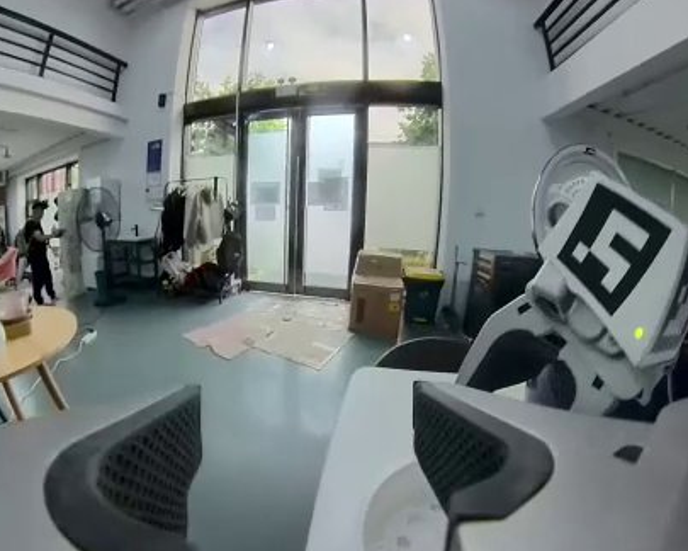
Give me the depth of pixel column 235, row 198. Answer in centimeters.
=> Maybe 366.6 centimeters.
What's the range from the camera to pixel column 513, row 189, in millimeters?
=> Estimated at 3057 millimeters.
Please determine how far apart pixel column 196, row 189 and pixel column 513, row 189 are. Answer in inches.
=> My estimate is 168.7 inches.
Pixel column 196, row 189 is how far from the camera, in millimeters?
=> 3093 millimeters.
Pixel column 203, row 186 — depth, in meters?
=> 3.155 meters or so.
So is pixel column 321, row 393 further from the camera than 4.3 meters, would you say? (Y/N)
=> N
